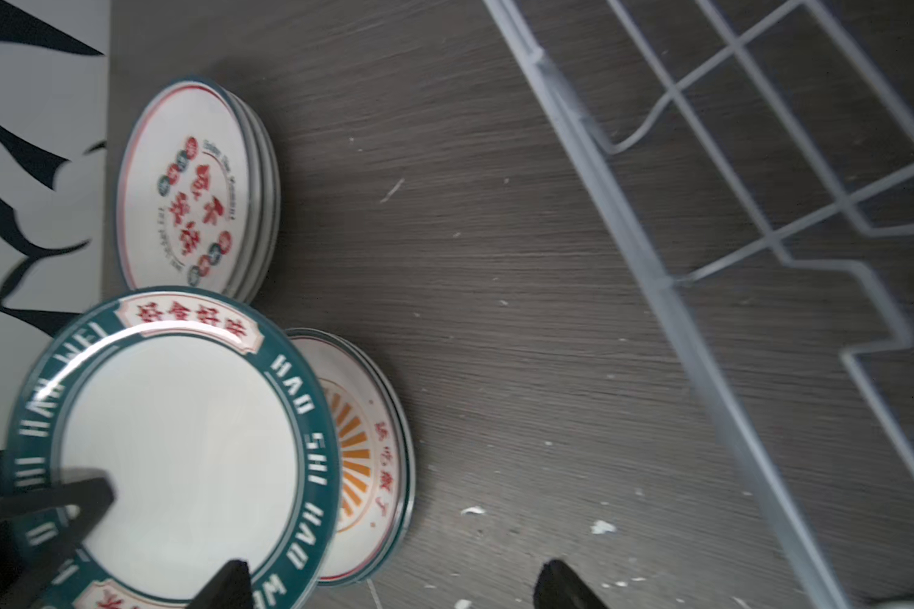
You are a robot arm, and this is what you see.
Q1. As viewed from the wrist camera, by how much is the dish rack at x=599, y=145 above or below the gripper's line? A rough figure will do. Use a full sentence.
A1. To bring the jaws onto the dish rack vertically in the wrist view, the gripper should travel 8 cm up.

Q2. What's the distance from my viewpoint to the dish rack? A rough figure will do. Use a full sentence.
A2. Along the camera's viewing axis, the dish rack is 23 cm out.

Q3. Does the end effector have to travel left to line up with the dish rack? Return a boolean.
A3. false

